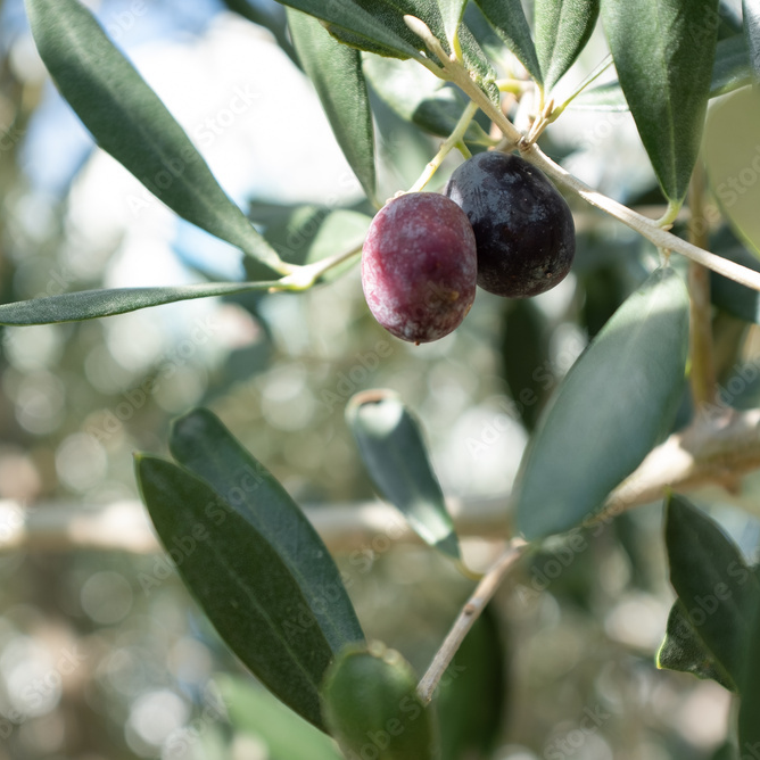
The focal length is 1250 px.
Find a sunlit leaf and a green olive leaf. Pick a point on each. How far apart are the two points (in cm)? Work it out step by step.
Sunlit leaf: pixel (104, 302), depth ≈ 18.7 cm
Green olive leaf: pixel (606, 411), depth ≈ 16.8 cm
Gap in the image plane ≈ 7.2 cm
Depth gap = 18.7 - 16.8 = 1.9 cm
Total distance = √(gap in the image plane² + depth gap²) = √(7.2² + 1.9²) = 7.4 cm
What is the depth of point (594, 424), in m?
0.17
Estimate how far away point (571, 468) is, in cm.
16.2
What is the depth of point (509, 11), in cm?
19.2
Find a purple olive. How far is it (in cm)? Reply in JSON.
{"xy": [419, 266], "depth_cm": 17.7}
